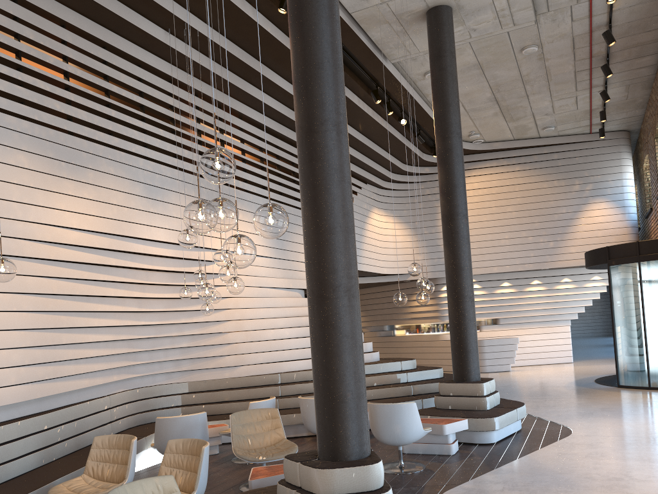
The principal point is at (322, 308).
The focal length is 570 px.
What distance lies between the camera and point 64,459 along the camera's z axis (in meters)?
6.15

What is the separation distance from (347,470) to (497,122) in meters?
12.0

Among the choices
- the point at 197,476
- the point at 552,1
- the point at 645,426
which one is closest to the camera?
the point at 197,476

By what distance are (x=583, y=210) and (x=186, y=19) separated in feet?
38.3

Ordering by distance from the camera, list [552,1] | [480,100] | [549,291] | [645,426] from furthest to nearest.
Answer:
[549,291]
[480,100]
[552,1]
[645,426]

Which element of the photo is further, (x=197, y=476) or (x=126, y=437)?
(x=126, y=437)

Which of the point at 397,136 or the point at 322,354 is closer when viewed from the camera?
the point at 322,354

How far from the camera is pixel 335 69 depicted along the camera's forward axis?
3966 mm

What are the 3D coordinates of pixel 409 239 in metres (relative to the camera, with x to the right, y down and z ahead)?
(2.45, -1.93, 15.92)

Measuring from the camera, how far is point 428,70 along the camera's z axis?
1039 cm

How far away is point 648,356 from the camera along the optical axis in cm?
1056

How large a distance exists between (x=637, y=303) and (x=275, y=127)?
752 cm

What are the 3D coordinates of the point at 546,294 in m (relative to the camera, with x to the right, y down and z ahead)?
(6.40, -0.40, 16.18)

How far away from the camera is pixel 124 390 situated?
7909 millimetres

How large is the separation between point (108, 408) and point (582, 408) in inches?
283

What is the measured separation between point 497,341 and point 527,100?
631cm

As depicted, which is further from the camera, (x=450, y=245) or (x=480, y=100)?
(x=480, y=100)

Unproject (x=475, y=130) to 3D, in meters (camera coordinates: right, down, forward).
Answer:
(3.80, -4.39, 14.03)

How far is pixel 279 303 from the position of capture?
32.5ft

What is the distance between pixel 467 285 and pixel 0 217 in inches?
224

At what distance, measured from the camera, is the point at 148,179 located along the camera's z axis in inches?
288

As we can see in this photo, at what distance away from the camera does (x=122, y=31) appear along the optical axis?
699cm

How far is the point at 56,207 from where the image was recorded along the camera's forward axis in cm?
602
